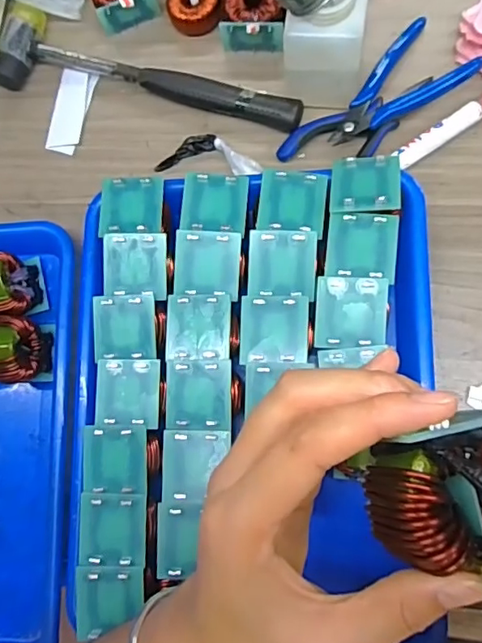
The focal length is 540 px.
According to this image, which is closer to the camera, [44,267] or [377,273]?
[377,273]

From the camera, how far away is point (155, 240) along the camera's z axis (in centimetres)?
37.9

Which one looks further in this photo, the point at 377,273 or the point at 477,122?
the point at 477,122

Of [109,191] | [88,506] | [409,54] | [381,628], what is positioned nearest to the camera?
[381,628]

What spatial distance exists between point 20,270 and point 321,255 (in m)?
0.234

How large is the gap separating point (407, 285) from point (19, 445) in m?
0.316

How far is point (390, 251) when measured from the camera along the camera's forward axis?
360mm

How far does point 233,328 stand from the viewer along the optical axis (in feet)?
1.198

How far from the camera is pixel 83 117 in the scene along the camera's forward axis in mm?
464

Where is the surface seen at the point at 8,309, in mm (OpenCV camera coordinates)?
(-174, -9, 397)

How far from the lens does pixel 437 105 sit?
419 mm

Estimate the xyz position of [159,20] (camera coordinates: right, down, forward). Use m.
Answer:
(-0.071, -0.261, 0.474)

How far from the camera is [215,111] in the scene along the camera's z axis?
447mm

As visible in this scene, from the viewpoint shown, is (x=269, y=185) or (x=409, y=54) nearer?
(x=269, y=185)

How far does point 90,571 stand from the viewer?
0.344m

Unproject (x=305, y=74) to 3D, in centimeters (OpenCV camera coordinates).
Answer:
(4.6, -17.7, 39.3)

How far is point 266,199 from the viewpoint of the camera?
14.76 inches

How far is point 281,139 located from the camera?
0.436 m

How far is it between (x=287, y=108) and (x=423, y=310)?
18.5 centimetres

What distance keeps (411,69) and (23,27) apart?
1.065 ft

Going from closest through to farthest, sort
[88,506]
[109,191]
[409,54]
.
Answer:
[88,506], [109,191], [409,54]

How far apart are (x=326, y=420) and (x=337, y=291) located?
0.213m

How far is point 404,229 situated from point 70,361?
0.258m
